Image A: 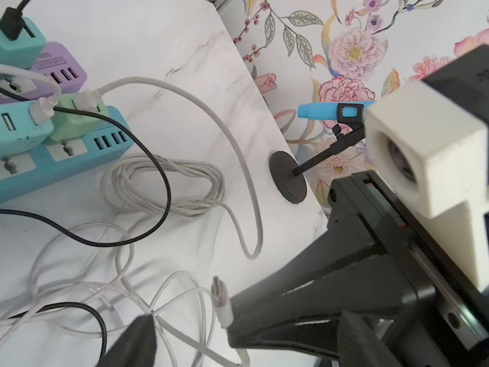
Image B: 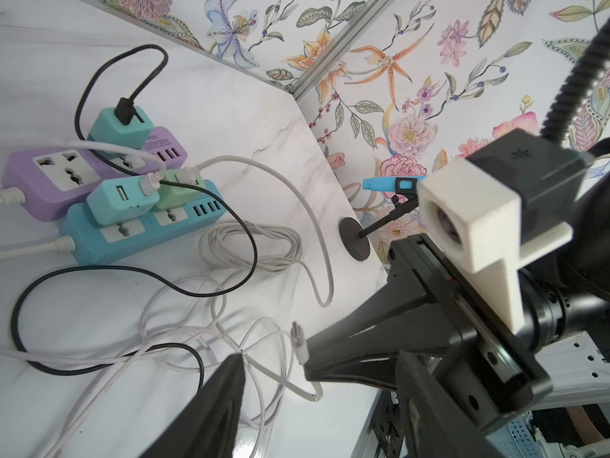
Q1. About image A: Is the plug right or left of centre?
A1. left

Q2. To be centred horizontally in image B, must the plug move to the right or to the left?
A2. right

